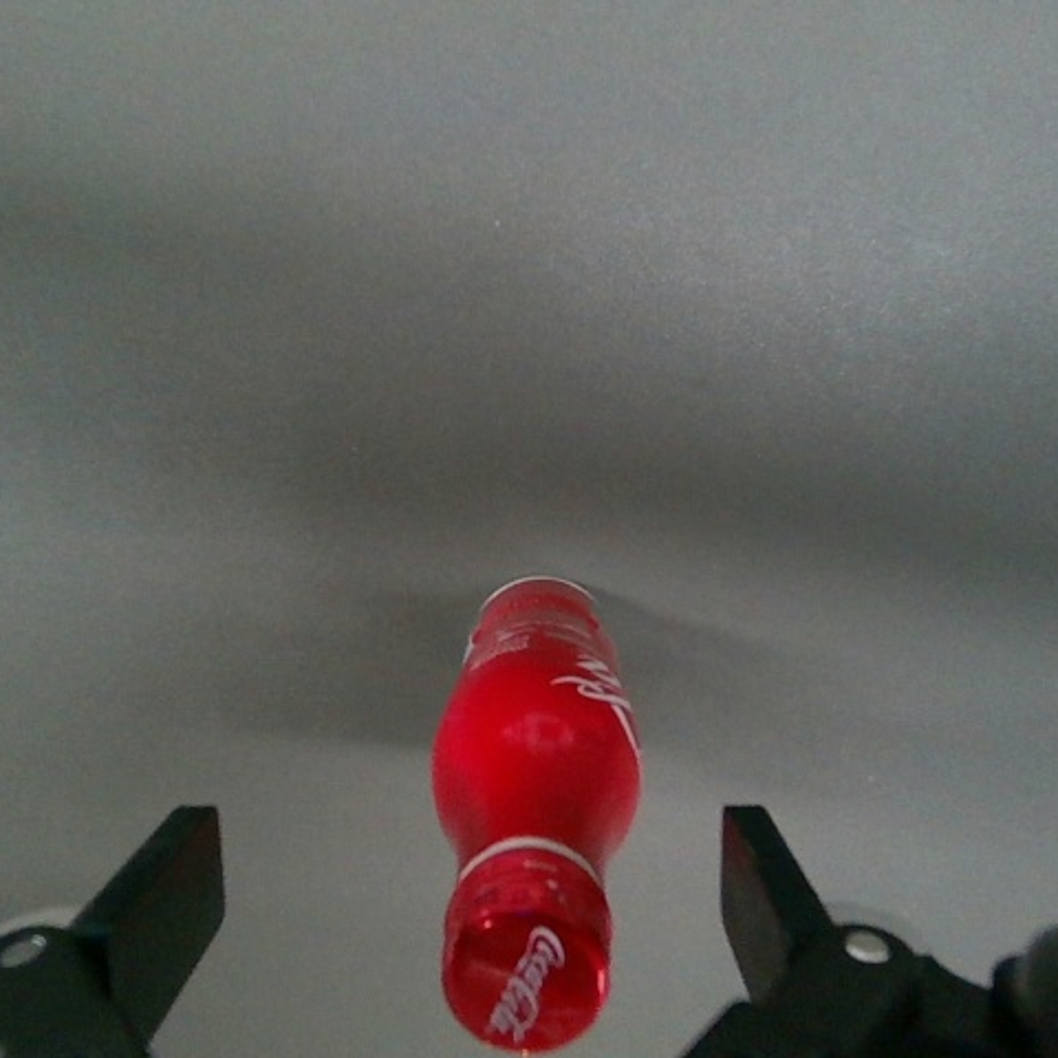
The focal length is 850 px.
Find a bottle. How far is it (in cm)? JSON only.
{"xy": [536, 761], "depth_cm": 16.9}
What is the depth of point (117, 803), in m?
0.32
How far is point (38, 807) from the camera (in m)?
0.33
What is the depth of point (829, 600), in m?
0.30
